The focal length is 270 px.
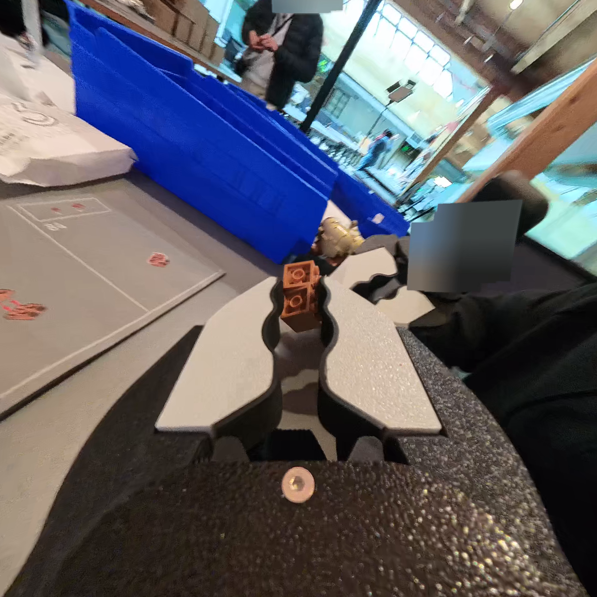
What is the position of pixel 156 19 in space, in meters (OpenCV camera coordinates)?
(-0.953, -1.874, 1.835)

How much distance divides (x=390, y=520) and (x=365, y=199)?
85.9cm

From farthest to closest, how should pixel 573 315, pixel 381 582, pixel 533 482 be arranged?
pixel 573 315 → pixel 533 482 → pixel 381 582

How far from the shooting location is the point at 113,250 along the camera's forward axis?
0.205 m

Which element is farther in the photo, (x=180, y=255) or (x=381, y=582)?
(x=180, y=255)

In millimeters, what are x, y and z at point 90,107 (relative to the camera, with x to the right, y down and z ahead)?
(-211, -194, 277)

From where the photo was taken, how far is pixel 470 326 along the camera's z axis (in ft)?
1.243

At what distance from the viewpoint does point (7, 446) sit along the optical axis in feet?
0.352

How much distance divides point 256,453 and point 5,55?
37.2 cm

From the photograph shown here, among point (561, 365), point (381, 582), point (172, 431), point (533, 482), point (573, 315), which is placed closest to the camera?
point (381, 582)

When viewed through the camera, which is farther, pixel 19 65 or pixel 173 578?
pixel 19 65

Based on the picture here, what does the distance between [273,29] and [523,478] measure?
274.2cm

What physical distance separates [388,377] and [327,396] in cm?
1.9

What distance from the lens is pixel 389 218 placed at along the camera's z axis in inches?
36.98

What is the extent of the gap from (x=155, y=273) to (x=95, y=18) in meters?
0.257

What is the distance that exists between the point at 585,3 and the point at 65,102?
4.903 m

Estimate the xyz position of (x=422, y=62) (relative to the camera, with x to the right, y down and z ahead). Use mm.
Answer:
(2186, -4144, 4740)

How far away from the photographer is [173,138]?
10.86 inches

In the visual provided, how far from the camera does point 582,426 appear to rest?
0.719ft

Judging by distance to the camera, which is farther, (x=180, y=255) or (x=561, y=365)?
(x=561, y=365)

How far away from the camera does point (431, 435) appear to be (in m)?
0.060

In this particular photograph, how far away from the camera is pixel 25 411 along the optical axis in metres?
0.118

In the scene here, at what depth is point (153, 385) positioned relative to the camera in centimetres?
7.2
